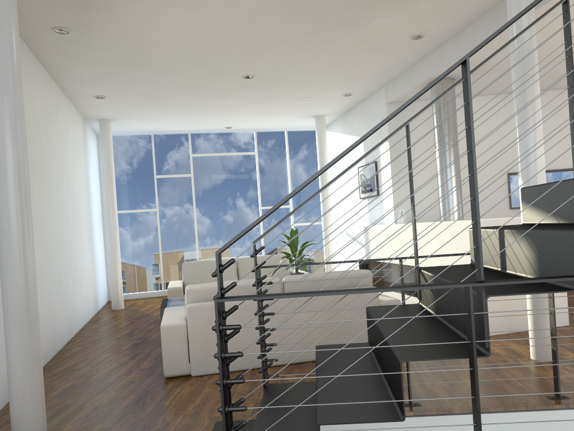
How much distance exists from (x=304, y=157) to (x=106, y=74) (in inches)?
154

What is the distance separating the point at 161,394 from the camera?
281 centimetres

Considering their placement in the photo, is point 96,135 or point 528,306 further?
point 96,135

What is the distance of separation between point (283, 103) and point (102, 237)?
320 centimetres

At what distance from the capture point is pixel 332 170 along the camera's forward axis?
24.9 feet

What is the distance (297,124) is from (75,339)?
4.35 m

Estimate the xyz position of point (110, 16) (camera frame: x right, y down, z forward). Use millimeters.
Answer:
(-1204, -1442, 3384)

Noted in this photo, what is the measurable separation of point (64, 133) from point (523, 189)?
4.30m

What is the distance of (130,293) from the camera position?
7.31 m

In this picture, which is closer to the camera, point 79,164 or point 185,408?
point 185,408

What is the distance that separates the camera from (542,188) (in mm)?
2046

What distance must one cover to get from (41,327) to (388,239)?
3226 mm

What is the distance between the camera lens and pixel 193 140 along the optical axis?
24.8ft

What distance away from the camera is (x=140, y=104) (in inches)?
223

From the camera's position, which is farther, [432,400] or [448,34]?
[448,34]

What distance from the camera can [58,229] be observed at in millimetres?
4398

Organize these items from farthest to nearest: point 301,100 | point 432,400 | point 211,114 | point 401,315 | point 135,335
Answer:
point 211,114 → point 301,100 → point 135,335 → point 432,400 → point 401,315

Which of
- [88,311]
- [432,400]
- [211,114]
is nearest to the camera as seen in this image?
[432,400]

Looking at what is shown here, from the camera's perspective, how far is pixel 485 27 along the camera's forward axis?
3.79 m

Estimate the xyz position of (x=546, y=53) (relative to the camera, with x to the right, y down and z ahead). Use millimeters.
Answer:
(2185, -1473, 4189)

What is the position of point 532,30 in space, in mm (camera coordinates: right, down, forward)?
(1440, -1159, 2912)

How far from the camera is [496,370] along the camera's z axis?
9.23 ft

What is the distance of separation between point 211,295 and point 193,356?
1.29 ft
